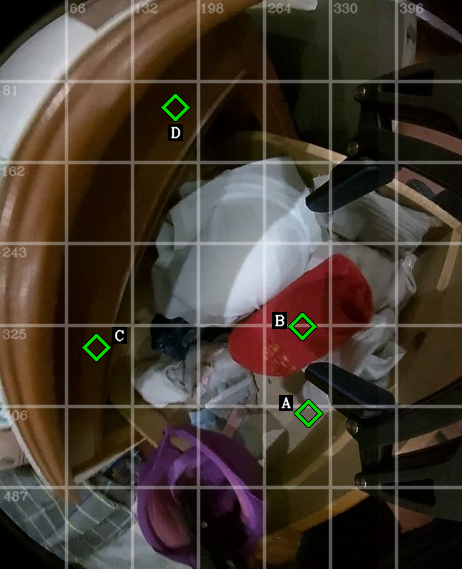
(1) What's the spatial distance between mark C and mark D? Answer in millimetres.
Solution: It comes to 142 mm.
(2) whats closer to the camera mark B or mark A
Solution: Mark B, I think.
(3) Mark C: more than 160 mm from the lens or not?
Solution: no
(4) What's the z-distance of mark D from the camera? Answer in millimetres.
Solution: I'd say 74 mm.
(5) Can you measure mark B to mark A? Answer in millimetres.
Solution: Just about 143 mm.
